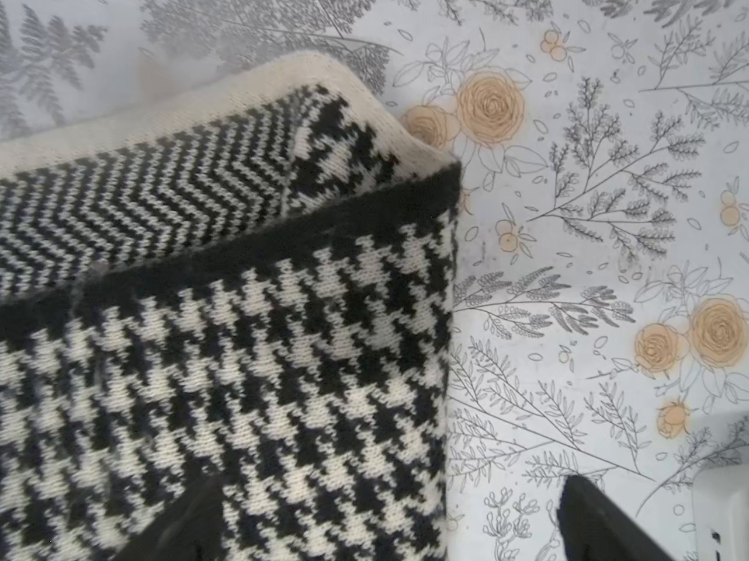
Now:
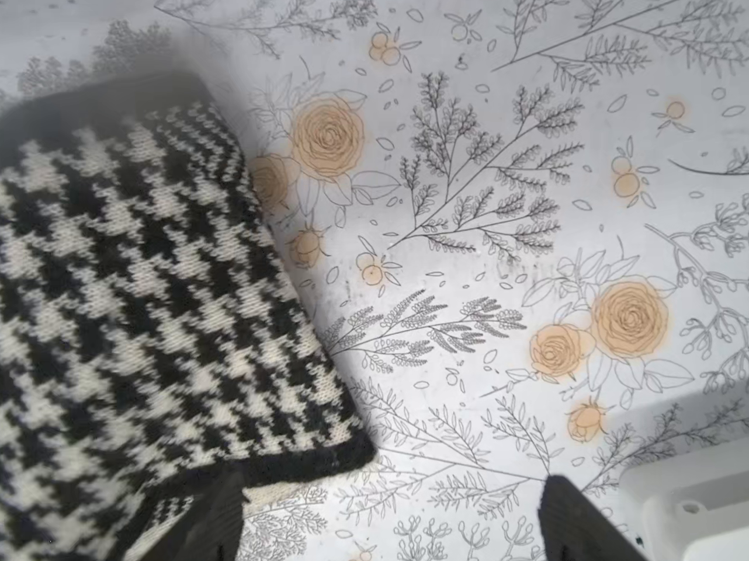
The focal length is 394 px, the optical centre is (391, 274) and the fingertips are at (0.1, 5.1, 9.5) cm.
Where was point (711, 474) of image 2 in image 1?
out of view
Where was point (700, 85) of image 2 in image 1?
out of view
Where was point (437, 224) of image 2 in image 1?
[573, 209]
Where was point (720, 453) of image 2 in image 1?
out of view
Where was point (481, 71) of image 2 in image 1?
[630, 89]
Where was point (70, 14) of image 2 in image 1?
out of view
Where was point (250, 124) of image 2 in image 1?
[422, 74]
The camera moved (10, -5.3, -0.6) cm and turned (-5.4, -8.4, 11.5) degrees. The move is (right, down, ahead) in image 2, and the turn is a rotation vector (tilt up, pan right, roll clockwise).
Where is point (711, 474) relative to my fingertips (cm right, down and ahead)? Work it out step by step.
In image 1: out of view, so can't triangulate
Estimated depth ~ 19.1 cm
Right of the camera ~ 15.6 cm
Down from the camera ~ 9.1 cm
Offset = (right, down, depth) - fingertips = (15.6, 9.1, 19.1) - (0.1, 5.1, 9.5) = (15.5, 4.0, 9.6) cm
Would closing now pinch that exact spot? no
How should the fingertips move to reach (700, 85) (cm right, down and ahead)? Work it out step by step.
In image 1: out of view, so can't triangulate
Estimated depth ~ 20.1 cm
Right of the camera ~ 15.9 cm
Down from the camera ~ -9.0 cm
Offset = (right, down, depth) - fingertips = (15.9, -9.0, 20.1) - (0.1, 5.1, 9.5) = (15.8, -14.1, 10.6) cm
Would closing now pinch that exact spot? no
